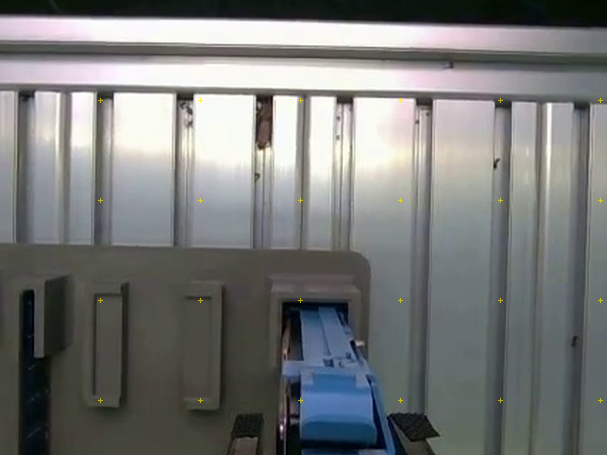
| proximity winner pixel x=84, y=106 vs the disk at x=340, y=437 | The disk at x=340, y=437. |
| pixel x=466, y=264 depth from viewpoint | 283 millimeters. |
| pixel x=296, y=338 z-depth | 204 millimeters. |
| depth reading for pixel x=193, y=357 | 266 millimeters. |
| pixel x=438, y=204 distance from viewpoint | 282 millimeters. |
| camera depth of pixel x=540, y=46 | 278 millimeters. |
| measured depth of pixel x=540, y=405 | 285 millimeters. |
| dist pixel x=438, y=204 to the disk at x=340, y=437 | 180 millimeters. |
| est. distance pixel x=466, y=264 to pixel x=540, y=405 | 80 millimeters. |
